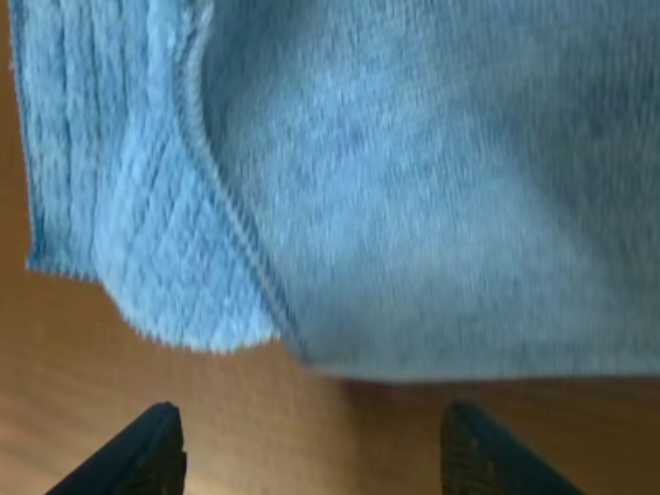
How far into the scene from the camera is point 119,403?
0.158 meters

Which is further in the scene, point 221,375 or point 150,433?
point 221,375

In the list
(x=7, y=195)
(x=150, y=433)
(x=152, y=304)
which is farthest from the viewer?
(x=7, y=195)

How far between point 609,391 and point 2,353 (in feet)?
0.597

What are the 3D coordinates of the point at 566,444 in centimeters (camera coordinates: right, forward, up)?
(6.5, 14.9, -5.4)

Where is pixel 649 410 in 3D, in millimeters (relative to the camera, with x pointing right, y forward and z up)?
(88, 150, -45)

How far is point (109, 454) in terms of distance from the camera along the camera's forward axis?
2.92 inches

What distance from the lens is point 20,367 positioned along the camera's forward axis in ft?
0.533

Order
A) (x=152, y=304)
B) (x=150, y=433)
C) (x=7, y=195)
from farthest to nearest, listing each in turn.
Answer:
(x=7, y=195), (x=152, y=304), (x=150, y=433)

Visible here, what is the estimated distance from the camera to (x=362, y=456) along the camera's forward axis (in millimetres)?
151

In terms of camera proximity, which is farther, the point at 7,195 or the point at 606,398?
the point at 7,195

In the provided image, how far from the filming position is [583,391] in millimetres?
152

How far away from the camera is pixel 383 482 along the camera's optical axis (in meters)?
0.149

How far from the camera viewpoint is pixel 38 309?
16.7cm

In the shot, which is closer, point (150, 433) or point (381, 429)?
point (150, 433)

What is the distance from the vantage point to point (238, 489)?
0.151 metres

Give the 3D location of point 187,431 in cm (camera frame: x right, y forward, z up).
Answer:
(-4.2, 15.5, -5.4)

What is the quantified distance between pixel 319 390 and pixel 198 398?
0.036 metres

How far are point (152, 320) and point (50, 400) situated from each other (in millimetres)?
45

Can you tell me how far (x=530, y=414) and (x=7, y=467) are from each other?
154mm

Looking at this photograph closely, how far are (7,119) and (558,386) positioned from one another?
0.200 meters

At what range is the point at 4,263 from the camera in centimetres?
17.1

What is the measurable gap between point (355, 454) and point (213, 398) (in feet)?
0.145
